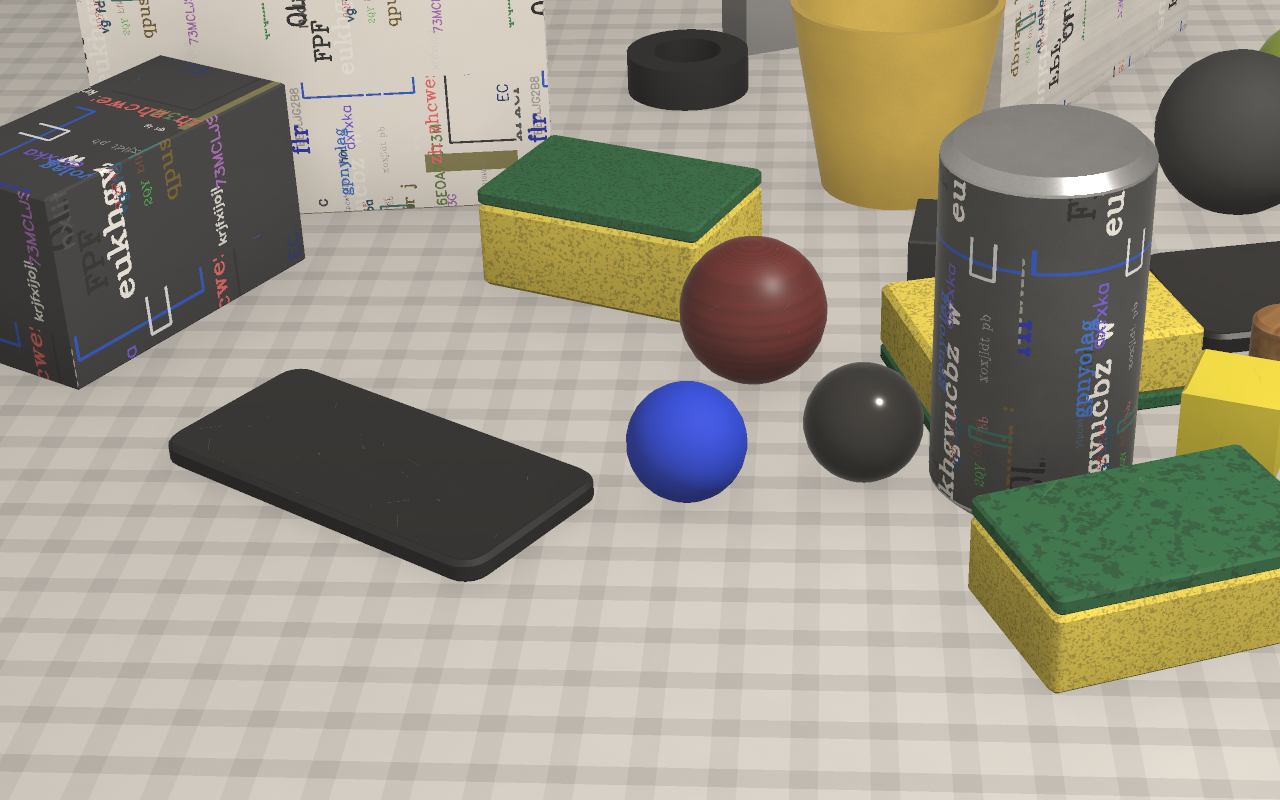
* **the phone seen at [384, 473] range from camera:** 742 millimetres
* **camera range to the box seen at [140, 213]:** 821 millimetres
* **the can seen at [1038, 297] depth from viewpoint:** 670 millimetres
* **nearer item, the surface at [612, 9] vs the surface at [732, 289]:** the surface at [732, 289]
